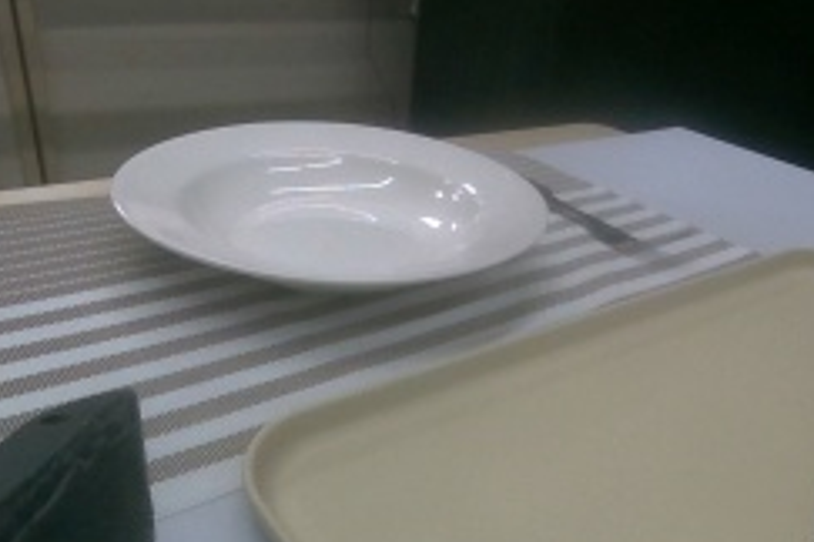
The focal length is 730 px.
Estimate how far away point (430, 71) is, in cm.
156.9
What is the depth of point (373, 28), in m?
1.702
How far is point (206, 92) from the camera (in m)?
1.532
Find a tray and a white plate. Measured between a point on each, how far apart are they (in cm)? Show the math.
Tray: pixel (544, 510), depth ≈ 23.1 cm
White plate: pixel (306, 205), depth ≈ 41.2 cm
Gap across the image ≈ 17.2 cm
Depth gap = 41.2 - 23.1 = 18.1 cm
Distance = sqrt(gap across the image^2 + depth gap^2) = sqrt(17.2^2 + 18.1^2) = 25.0 cm
